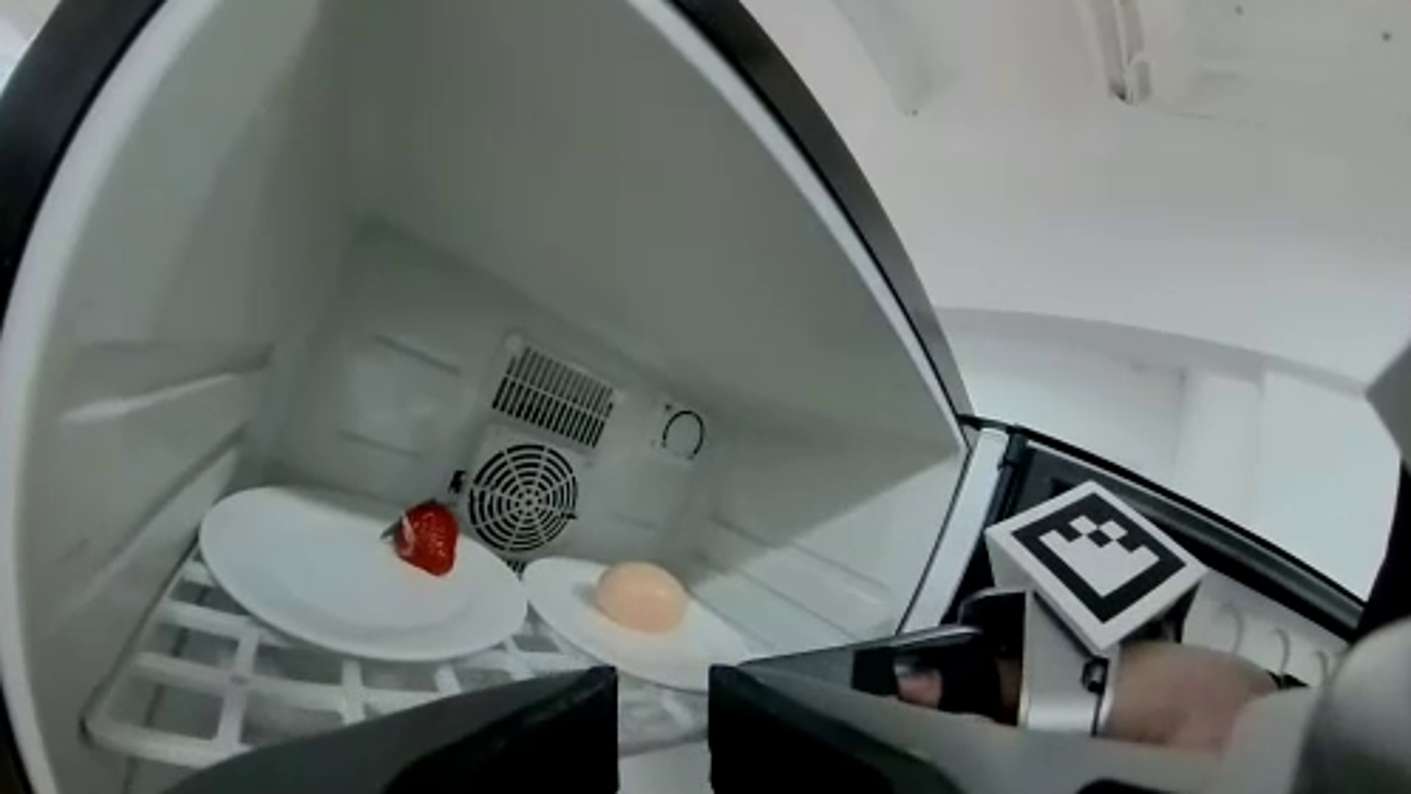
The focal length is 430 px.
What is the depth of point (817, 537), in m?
0.31
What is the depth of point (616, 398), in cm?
31.9
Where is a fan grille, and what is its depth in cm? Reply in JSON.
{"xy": [525, 494], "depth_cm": 28.2}
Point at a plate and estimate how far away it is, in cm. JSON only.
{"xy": [310, 562], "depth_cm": 14.8}
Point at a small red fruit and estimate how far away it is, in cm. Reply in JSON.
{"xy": [429, 528], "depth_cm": 19.6}
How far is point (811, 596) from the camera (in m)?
0.30
